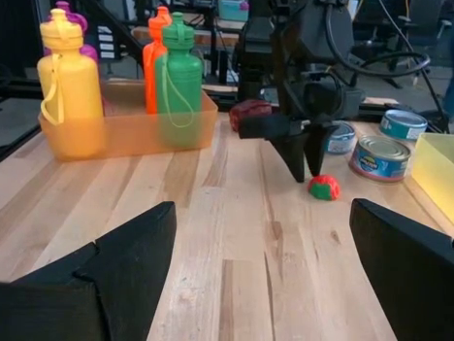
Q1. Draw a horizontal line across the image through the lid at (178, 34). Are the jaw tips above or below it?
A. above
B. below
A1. B.

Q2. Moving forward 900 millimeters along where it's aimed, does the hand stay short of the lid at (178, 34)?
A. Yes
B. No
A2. B.

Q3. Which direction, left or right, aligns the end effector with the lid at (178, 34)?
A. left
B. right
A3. A.

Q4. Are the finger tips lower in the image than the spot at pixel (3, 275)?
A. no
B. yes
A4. A.

